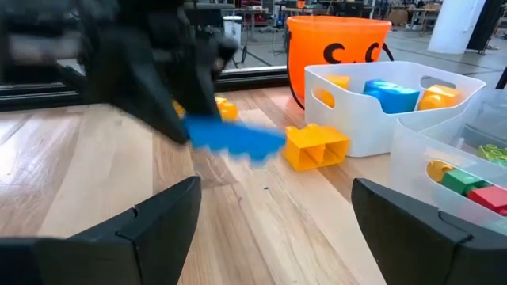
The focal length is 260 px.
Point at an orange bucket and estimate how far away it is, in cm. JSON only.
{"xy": [331, 39], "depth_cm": 39.9}
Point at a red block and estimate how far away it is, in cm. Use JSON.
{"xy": [489, 196], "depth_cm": 17.0}
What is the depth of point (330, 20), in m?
0.493
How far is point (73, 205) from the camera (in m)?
0.234
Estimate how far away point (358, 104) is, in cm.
27.7
